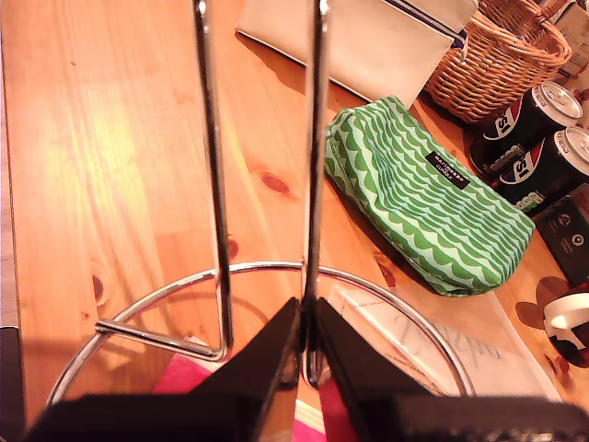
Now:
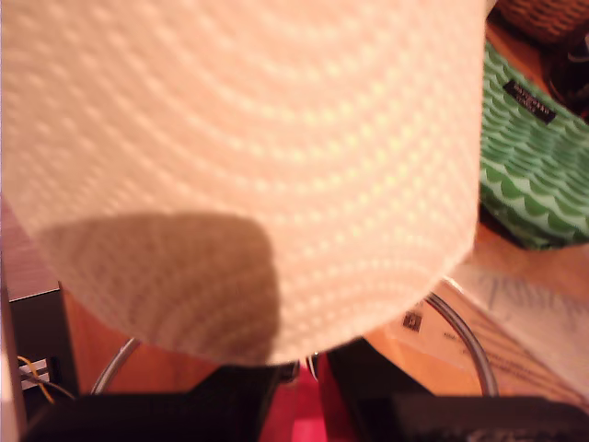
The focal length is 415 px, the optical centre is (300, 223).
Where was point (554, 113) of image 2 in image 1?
[468, 181]
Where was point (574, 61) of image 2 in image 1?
[488, 139]
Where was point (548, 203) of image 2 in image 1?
[452, 253]
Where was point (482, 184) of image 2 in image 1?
[399, 236]
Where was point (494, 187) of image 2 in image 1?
[408, 238]
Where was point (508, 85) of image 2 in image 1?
[430, 155]
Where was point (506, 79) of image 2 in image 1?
[429, 151]
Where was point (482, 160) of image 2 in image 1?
[400, 216]
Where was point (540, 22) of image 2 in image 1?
[461, 106]
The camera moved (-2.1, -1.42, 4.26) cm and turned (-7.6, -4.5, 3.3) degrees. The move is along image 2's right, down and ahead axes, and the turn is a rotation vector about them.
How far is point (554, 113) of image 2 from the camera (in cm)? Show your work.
Match in image 1: (468, 181)
Lens distortion: small
With the camera's turn undone = (468, 181) rotated by (7.6, 4.5, -3.3) degrees = (508, 110)
Parallax in x = 508 - 554 = -46 px
Pixels from centre = 508 - 300 = 208 px
Depth = (focal length · move right - pixels from centre · move ahead) / parallax = (415 · (-2.1) - 208 · 4.26) / (-46) = (-871.5 - 886.08) / (-46) = -1757.58 / (-46) = 38.2 cm
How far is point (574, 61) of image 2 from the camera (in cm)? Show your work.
Match in image 1: (488, 139)
Lens distortion: small
With the camera's turn undone = (488, 139) rotated by (7.6, 4.5, -3.3) degrees = (530, 62)
Parallax in x = 530 - 574 = -44 px
Pixels from centre = 530 - 300 = 230 px
Depth = (focal length · move right - pixels from centre · move ahead) / parallax = (415 · (-2.1) - 230 · 4.26) / (-44) = (-871.5 - 979.8) / (-44) = -1851.3 / (-44) = 42.1 cm
